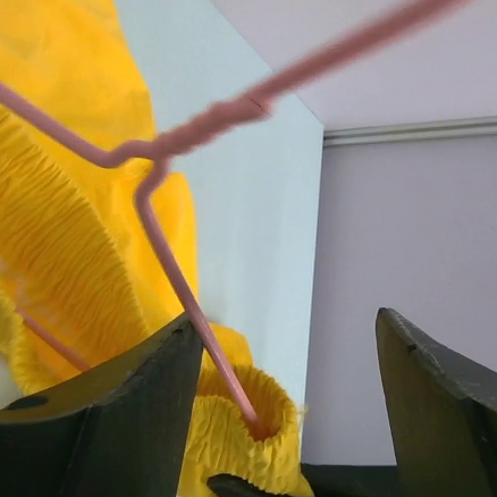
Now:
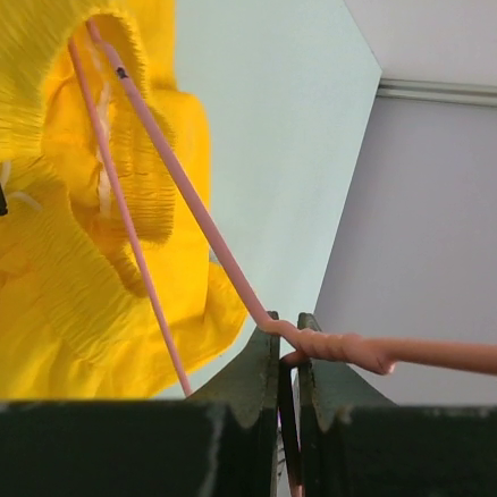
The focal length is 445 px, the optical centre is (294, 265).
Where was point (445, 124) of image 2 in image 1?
[389, 161]
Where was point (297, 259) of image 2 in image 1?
[287, 306]
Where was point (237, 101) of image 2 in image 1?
[214, 184]
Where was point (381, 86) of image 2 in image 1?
[326, 138]
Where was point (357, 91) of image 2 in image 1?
[308, 148]
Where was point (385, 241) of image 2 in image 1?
[360, 273]
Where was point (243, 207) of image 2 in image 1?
[234, 271]
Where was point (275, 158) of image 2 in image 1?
[252, 223]
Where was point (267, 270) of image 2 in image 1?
[264, 322]
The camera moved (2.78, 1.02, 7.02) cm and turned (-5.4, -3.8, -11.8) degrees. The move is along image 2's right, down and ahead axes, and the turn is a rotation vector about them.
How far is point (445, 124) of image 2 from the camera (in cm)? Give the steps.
Same point in image 1: (389, 161)
Lens distortion: small
Without the rotation = (389, 161) rotated by (5.4, 3.8, 11.8) degrees = (448, 140)
Shift in y = 140 - 124 = 16 px
Pixels from centre = 140 - 265 = -125 px
Depth = (focal length * move down - pixels from centre * move ahead) / shift = (445 * 1.02 - (-125) * 7.02) / 16 = (453.9 - (-877.5)) / 16 = 1331.4 / 16 = 83.2 cm
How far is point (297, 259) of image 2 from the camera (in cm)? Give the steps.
Same point in image 1: (287, 306)
Lens distortion: small
Without the rotation = (287, 306) rotated by (5.4, 3.8, 11.8) degrees = (312, 265)
Shift in x = 312 - 297 = 15 px
Pixels from centre = 312 - 294 = 18 px
Depth = (focal length * move right - pixels from centre * move ahead) / shift = (445 * 2.78 - 18 * 7.02) / 15 = (1237.1 - 126.36) / 15 = 1110.74 / 15 = 74.0 cm
